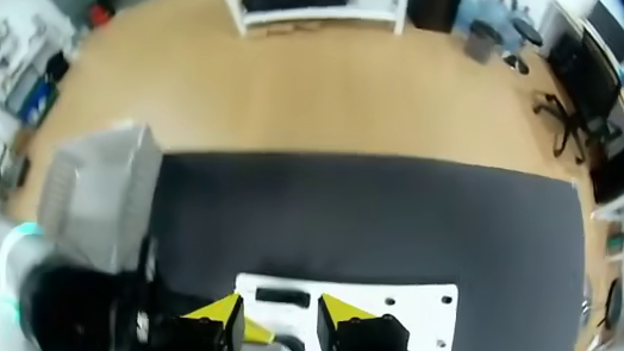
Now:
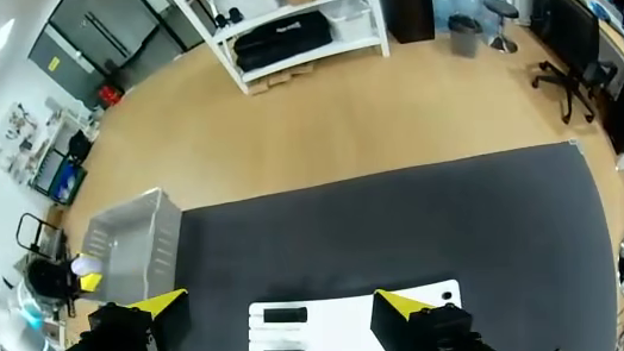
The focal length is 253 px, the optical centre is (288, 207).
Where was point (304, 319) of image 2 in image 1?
[303, 304]
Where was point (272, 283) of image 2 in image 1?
[263, 255]
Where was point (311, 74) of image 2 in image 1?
[316, 31]
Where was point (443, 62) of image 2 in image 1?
[453, 59]
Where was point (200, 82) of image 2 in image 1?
[197, 16]
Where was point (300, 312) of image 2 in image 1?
[299, 295]
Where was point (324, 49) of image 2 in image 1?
[336, 10]
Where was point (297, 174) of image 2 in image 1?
[280, 127]
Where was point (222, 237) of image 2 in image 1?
[211, 191]
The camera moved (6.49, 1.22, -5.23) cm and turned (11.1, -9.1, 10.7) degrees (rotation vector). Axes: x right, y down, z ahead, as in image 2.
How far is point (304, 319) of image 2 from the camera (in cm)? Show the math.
Same point in image 1: (303, 304)
Lens distortion: too large to triangulate
Estimated depth ≈ 30.6 cm
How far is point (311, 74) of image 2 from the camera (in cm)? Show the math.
Same point in image 1: (316, 31)
Lens distortion: too large to triangulate
Estimated depth ≈ 170.0 cm
